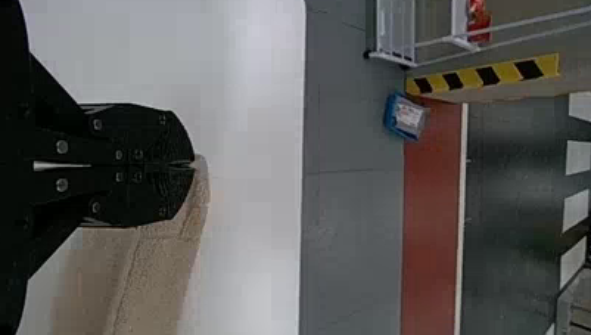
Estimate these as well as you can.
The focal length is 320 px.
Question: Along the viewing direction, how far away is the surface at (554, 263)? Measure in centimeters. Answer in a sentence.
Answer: The camera sees the surface at (554, 263) at a depth of 488.2 cm.

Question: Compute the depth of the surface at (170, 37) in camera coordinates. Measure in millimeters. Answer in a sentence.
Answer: The surface at (170, 37) appears at a camera distance of 387 mm.

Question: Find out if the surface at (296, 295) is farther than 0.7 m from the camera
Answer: no

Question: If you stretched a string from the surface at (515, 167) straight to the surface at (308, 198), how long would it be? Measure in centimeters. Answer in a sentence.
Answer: The estimated distance from the surface at (308, 198) to the surface at (515, 167) is 310.0 cm.

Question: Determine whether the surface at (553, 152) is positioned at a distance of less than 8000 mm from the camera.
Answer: yes

